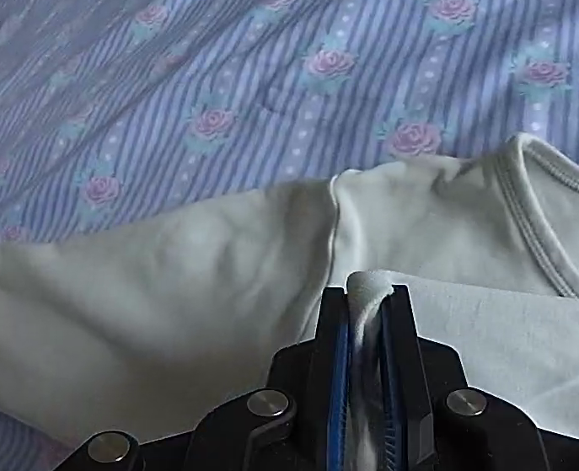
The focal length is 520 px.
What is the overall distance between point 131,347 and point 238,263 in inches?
2.32

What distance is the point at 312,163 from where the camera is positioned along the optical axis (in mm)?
228

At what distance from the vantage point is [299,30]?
259 millimetres

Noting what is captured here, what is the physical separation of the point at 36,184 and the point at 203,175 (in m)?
0.116

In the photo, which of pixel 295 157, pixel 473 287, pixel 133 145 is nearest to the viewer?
pixel 473 287

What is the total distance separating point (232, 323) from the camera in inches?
7.91

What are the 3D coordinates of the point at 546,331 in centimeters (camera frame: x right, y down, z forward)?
(7.6, 3.1, 14.1)

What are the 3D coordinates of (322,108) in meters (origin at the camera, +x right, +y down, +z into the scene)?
(0.015, -0.059, 0.238)

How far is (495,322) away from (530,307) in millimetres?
12

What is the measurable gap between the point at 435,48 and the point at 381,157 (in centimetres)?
6.8

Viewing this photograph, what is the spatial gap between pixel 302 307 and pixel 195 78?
0.145 meters

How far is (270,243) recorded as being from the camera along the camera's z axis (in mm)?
213

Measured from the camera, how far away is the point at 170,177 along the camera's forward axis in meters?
0.251

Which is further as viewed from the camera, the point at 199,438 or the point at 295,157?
the point at 295,157

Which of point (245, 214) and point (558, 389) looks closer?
point (558, 389)

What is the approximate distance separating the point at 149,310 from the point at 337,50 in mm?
154

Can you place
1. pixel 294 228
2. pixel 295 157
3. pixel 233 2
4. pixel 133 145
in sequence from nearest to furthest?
1. pixel 294 228
2. pixel 295 157
3. pixel 133 145
4. pixel 233 2

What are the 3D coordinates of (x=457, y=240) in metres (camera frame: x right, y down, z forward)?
(0.060, 0.003, 0.181)

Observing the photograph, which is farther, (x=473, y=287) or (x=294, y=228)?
(x=294, y=228)

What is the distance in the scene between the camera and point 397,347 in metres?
0.097

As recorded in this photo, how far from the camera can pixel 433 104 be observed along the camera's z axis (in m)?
0.215

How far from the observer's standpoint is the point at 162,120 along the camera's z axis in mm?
267

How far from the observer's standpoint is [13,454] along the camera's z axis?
20.4 centimetres
